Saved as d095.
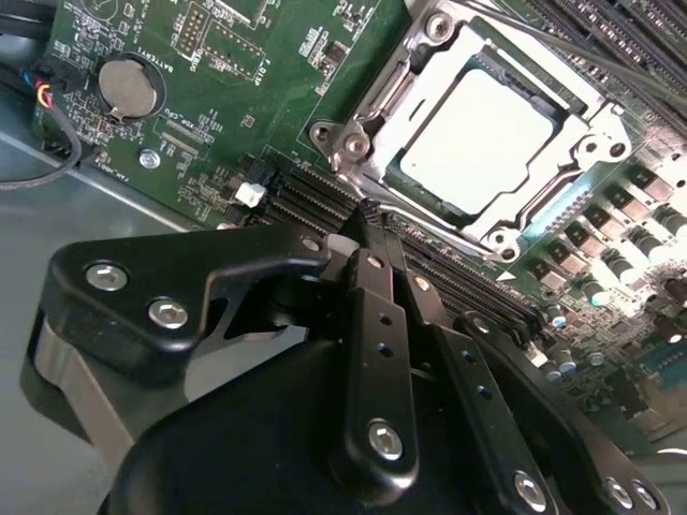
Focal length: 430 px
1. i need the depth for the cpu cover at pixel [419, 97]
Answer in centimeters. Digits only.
14.3
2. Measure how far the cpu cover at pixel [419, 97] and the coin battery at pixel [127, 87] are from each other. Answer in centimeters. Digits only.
10.1
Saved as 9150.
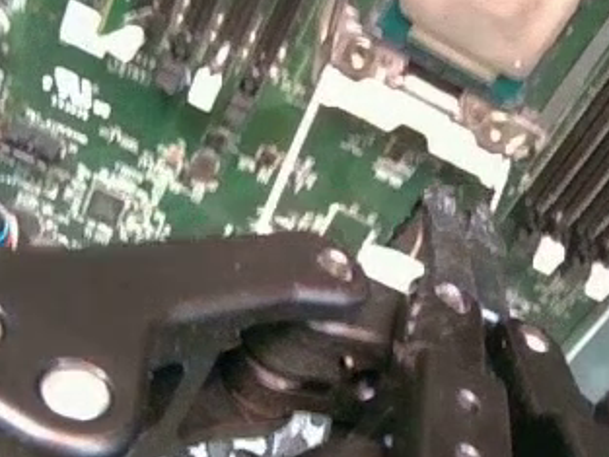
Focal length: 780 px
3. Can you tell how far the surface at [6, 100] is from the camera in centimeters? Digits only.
24.8
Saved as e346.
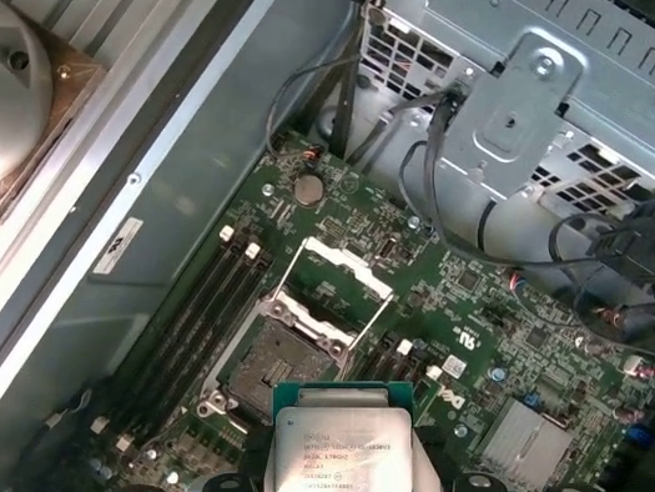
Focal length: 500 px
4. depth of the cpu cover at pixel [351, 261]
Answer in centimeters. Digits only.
33.3
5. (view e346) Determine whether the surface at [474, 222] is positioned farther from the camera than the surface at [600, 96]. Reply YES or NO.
YES
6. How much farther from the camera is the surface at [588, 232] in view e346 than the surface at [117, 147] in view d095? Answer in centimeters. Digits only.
18.6
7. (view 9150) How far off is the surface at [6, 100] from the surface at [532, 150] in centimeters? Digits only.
16.0
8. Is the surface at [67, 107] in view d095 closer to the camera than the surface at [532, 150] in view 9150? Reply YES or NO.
YES
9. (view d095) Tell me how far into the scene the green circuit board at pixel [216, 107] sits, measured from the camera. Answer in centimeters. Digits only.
15.6
